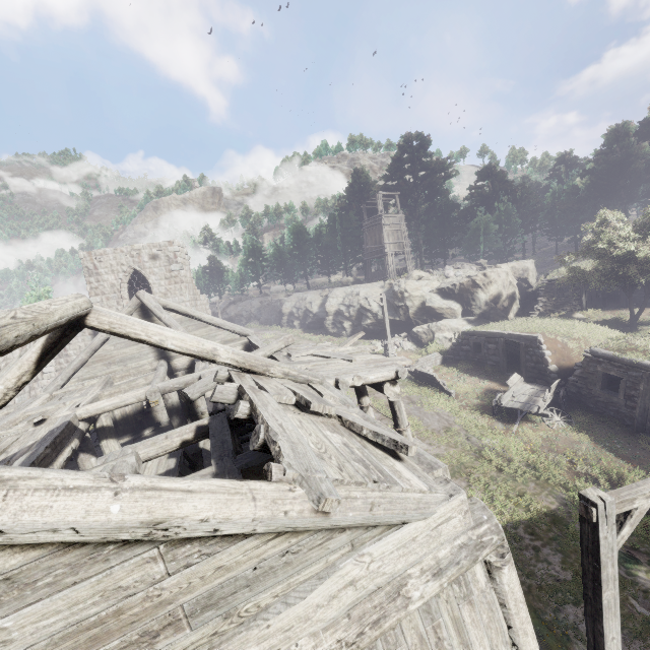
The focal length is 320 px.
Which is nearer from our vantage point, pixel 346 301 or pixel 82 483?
pixel 82 483

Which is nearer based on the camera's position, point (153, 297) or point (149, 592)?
point (149, 592)

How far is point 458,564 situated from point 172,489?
310cm

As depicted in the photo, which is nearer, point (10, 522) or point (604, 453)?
point (10, 522)

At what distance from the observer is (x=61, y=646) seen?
89.1 inches

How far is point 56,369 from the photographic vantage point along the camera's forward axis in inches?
884

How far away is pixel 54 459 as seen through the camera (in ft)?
25.7

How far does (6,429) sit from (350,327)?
983 inches

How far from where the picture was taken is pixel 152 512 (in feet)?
7.38

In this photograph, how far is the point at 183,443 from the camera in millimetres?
6910

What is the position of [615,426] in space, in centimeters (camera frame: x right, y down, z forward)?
(1172, 407, 1309)

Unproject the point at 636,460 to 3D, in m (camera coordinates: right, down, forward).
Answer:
(10.87, 4.74, 11.35)

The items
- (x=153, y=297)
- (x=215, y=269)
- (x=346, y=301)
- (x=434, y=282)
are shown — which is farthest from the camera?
(x=215, y=269)

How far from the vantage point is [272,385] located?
606 centimetres

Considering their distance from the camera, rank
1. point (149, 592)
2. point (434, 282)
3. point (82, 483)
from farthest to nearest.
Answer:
point (434, 282), point (149, 592), point (82, 483)

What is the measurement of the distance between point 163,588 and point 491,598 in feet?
12.0

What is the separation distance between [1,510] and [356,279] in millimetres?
35881

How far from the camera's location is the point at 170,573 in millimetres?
2486

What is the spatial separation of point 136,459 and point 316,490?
5159 mm

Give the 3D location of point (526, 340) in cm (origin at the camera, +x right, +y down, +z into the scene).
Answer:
(1069, 83, 1723)

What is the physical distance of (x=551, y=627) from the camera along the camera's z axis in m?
6.96

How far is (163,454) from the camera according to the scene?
6.86 metres

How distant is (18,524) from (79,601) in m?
0.84
